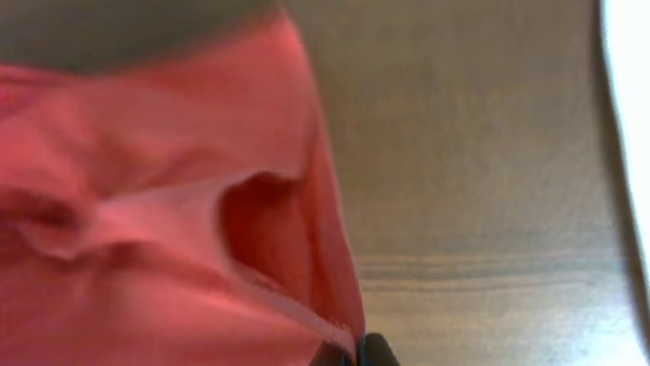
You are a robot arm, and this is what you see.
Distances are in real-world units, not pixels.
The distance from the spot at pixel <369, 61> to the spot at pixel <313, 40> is 47 mm.
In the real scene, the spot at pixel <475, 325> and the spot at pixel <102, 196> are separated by 314 mm, point to point.
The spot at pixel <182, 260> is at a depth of 355 mm.
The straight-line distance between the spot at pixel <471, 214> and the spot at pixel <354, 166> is 93 mm.
